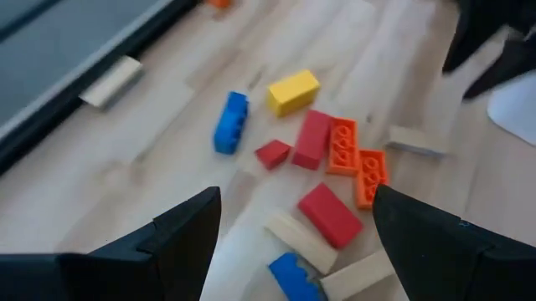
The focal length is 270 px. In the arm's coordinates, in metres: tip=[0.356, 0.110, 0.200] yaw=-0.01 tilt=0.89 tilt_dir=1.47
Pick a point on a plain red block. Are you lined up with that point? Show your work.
Plain red block: pixel (339, 226)
Where the gripper would land if lowered straight down: (262, 268)
Error right in the picture ≈ 0.073 m
Error up in the picture ≈ 0.035 m
Picture right, in the arm's axes = (cos(yaw), sin(yaw)) = (cos(-0.01), sin(-0.01)) = (1.000, -0.010)
Picture up, in the arm's axes = (-sin(yaw), cos(yaw)) = (0.010, 1.000)
Move = error right * picture right + error up * picture up = 0.073 * (1.000, -0.010) + 0.035 * (0.010, 1.000) = (0.073, 0.034) m
Target = tip + move = (0.356, 0.110) + (0.073, 0.034) = (0.429, 0.144) m
Length of the move = sqrt(0.073^2 + 0.034^2) = 0.081 m
Lined up (within 0.02 m)? 0.081 >= 0.02, so no
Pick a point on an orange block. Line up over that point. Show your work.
Orange block: pixel (343, 159)
Where the gripper would land if lowered straight down: (262, 268)
Error right in the picture ≈ 0.090 m
Error up in the picture ≈ 0.114 m
Picture right, in the arm's axes = (cos(yaw), sin(yaw)) = (cos(-0.01), sin(-0.01)) = (1.000, -0.010)
Picture up, in the arm's axes = (-sin(yaw), cos(yaw)) = (0.010, 1.000)
Move = error right * picture right + error up * picture up = 0.090 * (1.000, -0.010) + 0.114 * (0.010, 1.000) = (0.091, 0.113) m
Target = tip + move = (0.356, 0.110) + (0.091, 0.113) = (0.447, 0.223) m
Length of the move = sqrt(0.091^2 + 0.113^2) = 0.145 m
Lined up already (within 0.02 m)? 0.145 >= 0.02, so no
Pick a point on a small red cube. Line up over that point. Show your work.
Small red cube: pixel (272, 154)
Where the gripper would land if lowered straight down: (262, 268)
Error right in the picture ≈ 0.008 m
Error up in the picture ≈ 0.115 m
Picture right, in the arm's axes = (cos(yaw), sin(yaw)) = (cos(-0.01), sin(-0.01)) = (1.000, -0.010)
Picture up, in the arm's axes = (-sin(yaw), cos(yaw)) = (0.010, 1.000)
Move = error right * picture right + error up * picture up = 0.008 * (1.000, -0.010) + 0.115 * (0.010, 1.000) = (0.009, 0.115) m
Target = tip + move = (0.356, 0.110) + (0.009, 0.115) = (0.365, 0.225) m
Length of the move = sqrt(0.009^2 + 0.115^2) = 0.115 m
Lined up already (within 0.02 m)? 0.115 >= 0.02, so no
